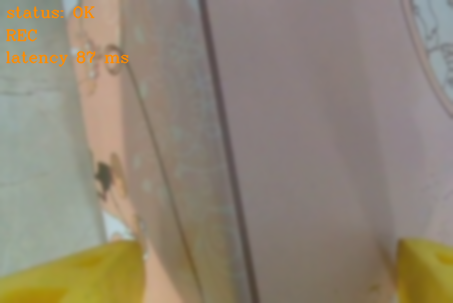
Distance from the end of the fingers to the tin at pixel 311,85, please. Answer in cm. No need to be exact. 4 centimeters
